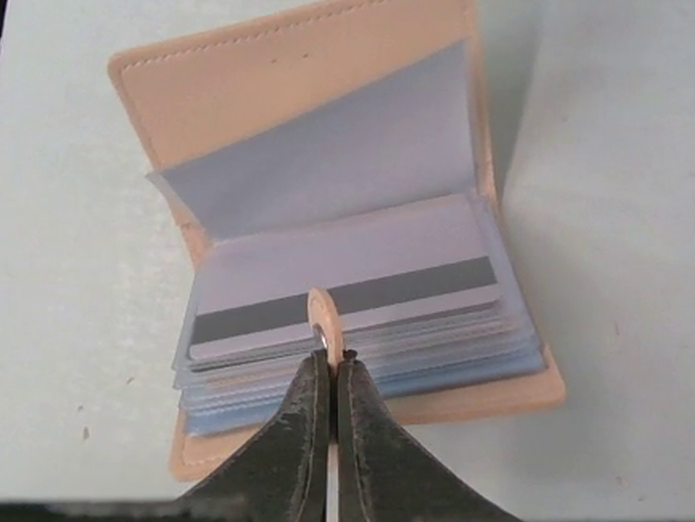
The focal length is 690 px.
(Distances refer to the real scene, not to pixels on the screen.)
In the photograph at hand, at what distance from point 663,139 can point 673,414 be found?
8.9 cm

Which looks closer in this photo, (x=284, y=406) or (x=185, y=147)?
(x=284, y=406)

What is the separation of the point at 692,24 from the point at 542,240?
8.5 cm

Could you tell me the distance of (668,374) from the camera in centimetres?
22.0

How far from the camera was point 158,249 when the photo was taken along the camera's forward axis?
0.787ft

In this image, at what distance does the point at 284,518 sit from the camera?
2.75 inches

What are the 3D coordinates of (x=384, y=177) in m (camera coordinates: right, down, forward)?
(0.011, -0.025, 0.211)

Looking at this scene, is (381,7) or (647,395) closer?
(381,7)

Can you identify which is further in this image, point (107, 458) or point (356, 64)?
point (107, 458)

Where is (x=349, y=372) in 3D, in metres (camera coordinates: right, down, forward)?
(0.000, 0.022, 0.133)

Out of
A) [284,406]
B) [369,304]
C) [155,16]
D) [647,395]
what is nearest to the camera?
[284,406]

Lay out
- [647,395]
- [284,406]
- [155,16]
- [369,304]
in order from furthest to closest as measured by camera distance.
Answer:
[155,16]
[647,395]
[369,304]
[284,406]

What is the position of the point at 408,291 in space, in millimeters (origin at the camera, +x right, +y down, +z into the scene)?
(17, 8, 186)

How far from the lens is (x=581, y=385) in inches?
8.74

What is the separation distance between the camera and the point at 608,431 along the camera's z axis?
0.722 feet

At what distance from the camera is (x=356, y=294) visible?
189 mm

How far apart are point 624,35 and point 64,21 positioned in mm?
194

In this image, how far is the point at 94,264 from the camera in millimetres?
242

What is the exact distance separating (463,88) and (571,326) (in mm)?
85

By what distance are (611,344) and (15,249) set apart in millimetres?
209

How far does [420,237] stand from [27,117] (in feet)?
0.49

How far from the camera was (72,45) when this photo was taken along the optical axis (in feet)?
0.81

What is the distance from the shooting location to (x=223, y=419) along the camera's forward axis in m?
0.17
